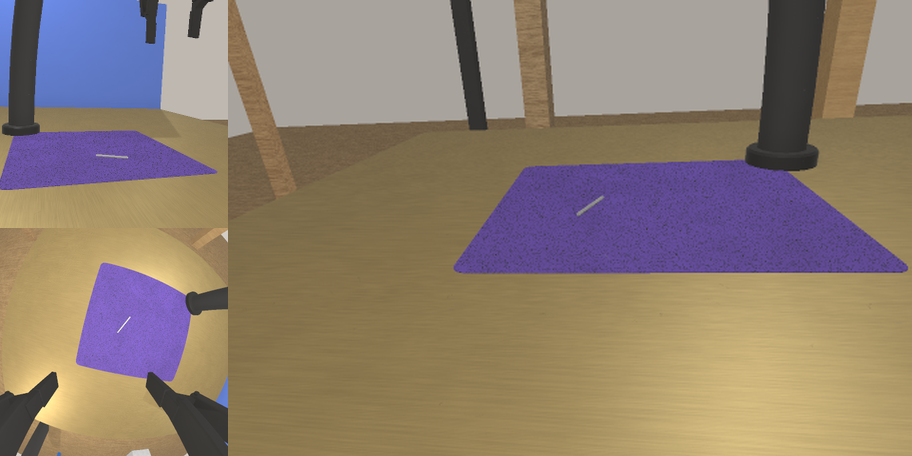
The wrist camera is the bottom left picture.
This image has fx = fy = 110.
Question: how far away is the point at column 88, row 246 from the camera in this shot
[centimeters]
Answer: 25.1 centimeters

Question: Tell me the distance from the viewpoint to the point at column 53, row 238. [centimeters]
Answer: 22.3 centimeters

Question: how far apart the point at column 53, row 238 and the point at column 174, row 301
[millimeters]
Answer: 499 millimeters

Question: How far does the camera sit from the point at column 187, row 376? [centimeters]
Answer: 36.5 centimeters

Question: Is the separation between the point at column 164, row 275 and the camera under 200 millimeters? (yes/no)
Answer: No

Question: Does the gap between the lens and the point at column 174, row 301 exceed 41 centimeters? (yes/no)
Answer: No

